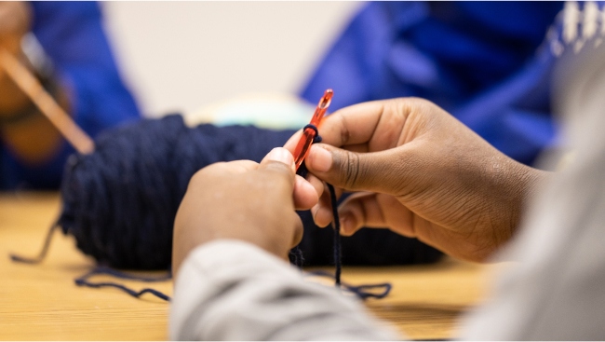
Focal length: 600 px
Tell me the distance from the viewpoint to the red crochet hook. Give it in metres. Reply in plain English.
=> Depth: 0.361 m.
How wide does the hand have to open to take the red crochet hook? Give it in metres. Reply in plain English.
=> roughly 0.007 m
